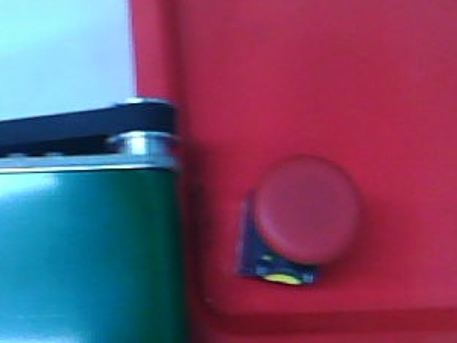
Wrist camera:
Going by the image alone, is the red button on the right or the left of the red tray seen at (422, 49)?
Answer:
Left
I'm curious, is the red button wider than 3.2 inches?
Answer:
No
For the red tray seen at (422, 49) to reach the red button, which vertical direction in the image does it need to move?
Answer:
Down
